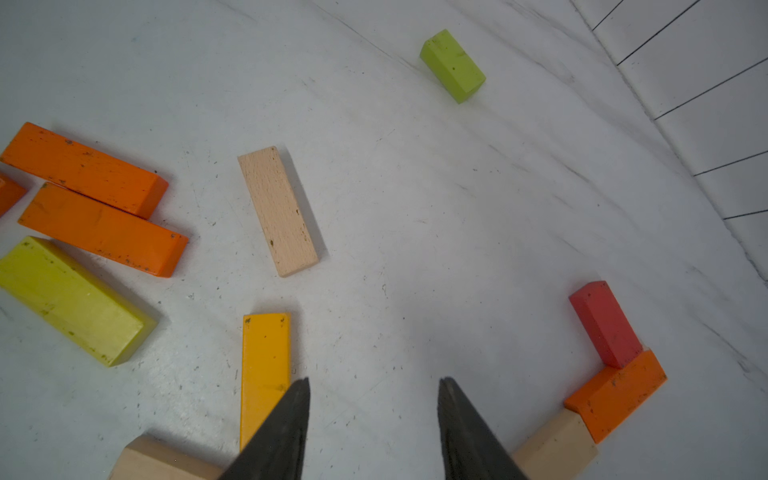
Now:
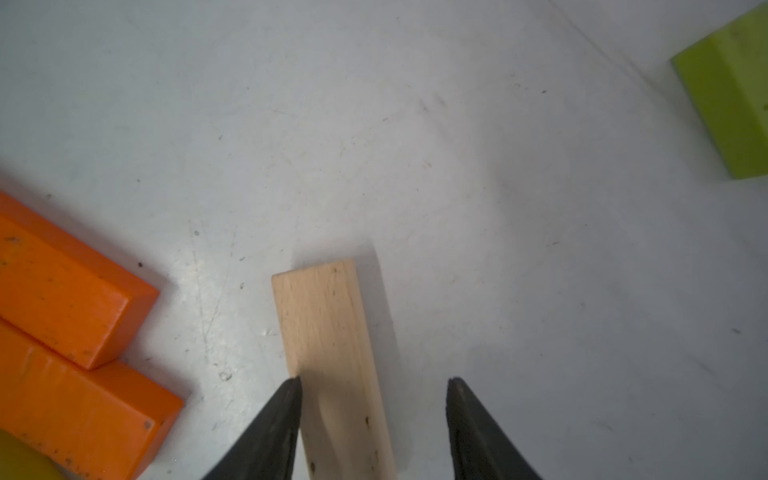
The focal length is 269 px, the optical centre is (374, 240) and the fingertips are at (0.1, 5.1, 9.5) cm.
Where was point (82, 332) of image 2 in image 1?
[130, 195]
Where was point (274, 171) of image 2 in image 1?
[228, 118]
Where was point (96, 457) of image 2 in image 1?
[143, 256]
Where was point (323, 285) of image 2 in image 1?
[267, 155]
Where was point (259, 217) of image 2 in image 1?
[222, 141]
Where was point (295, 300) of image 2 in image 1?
[253, 165]
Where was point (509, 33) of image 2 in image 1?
[341, 48]
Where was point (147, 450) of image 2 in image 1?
[173, 251]
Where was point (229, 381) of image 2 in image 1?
[215, 226]
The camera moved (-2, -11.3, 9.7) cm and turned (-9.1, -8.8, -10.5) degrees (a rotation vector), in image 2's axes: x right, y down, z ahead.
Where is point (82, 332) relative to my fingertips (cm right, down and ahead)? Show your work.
In image 1: (130, 195)
Lens distortion: small
With the camera's turn undone = (130, 195) rotated by (9.1, 8.8, 10.5) degrees = (201, 119)
Disparity in y = 119 − 332 = -213 px
Pixels from centre = 119 − 240 = -121 px
Depth = (focal length × move down − pixels from centre × move ahead) / disparity = (269 × (-11.3) − (-121) × 9.7) / (-213) = (-3039.7 − (-1173.7)) / (-213) = -1866 / (-213) = 8.8 cm
Right of the camera ≈ -9.6 cm
Down from the camera ≈ 2.8 cm
From the fingertips = (right, down, depth) − fingertips = (-9.6, 2.8, 8.8) − (0.1, 5.1, 9.5) = (-9.7, -2.3, -0.7) cm
Would closing now pinch that exact spot? no
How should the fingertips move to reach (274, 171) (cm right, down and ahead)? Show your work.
In image 1: (228, 118)
Lens distortion: small, but non-square pixels can throw off triangulation
Depth ≈ 11.0 cm
Right of the camera ≈ -4.1 cm
Down from the camera ≈ -2.6 cm
From the fingertips = (right, down, depth) − fingertips = (-4.1, -2.6, 11.0) − (0.1, 5.1, 9.5) = (-4.2, -7.7, 1.5) cm
Would closing now pinch that exact spot? no
